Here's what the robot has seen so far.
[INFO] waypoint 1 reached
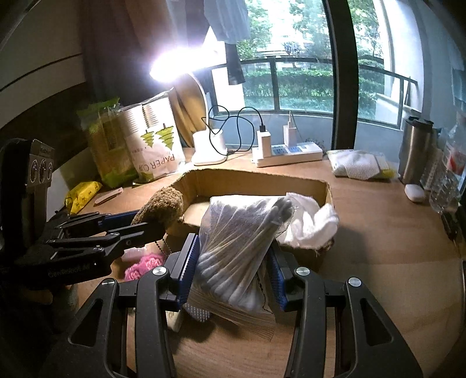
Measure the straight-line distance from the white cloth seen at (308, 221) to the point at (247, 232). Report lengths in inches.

5 in

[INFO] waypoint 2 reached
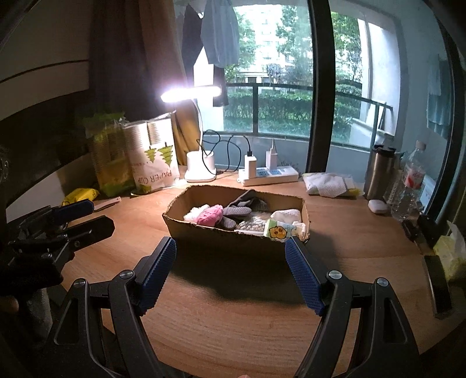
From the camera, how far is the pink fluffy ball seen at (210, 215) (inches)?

12 in

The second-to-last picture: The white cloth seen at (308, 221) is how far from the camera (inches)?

8 in

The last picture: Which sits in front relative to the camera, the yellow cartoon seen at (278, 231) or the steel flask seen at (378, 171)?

the yellow cartoon

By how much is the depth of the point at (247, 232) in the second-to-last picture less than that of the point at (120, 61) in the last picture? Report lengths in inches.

13 in

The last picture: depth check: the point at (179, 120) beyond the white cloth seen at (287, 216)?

yes

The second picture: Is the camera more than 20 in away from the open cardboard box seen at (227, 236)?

no

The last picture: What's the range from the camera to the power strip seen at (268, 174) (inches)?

22 in

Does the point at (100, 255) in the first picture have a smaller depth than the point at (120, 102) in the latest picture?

yes

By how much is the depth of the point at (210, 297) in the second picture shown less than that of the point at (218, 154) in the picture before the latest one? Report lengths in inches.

11 in

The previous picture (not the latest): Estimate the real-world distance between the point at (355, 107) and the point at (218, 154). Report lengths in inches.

18 in

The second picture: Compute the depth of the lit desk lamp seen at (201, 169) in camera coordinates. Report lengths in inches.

23 in

